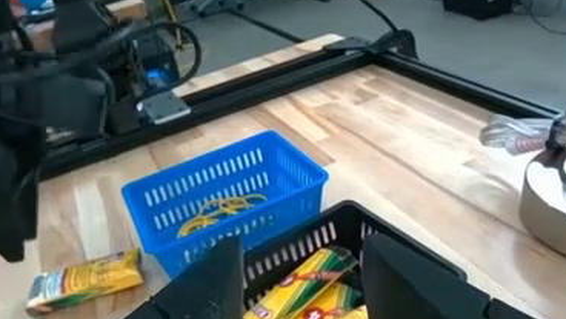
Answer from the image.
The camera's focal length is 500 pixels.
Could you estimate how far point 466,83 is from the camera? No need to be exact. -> Around 61 cm.
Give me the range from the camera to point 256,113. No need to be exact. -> I'd estimate 67 cm.
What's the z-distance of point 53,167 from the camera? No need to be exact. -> Around 60 cm.
